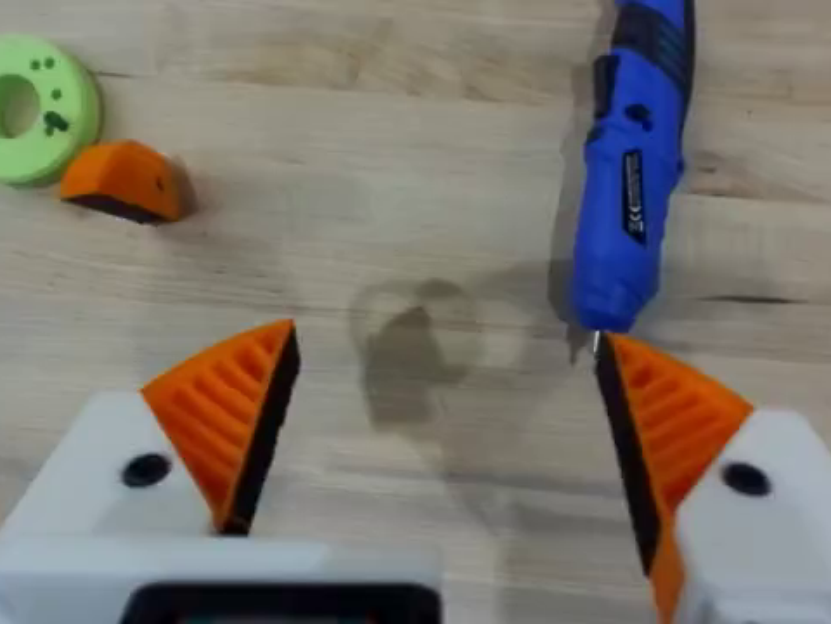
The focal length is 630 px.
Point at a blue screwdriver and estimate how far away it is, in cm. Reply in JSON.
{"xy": [646, 68], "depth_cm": 33.8}
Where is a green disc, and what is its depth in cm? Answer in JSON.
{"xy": [14, 63], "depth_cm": 37.1}
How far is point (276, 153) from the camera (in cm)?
38.4
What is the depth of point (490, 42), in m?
0.38
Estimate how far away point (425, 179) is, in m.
0.38
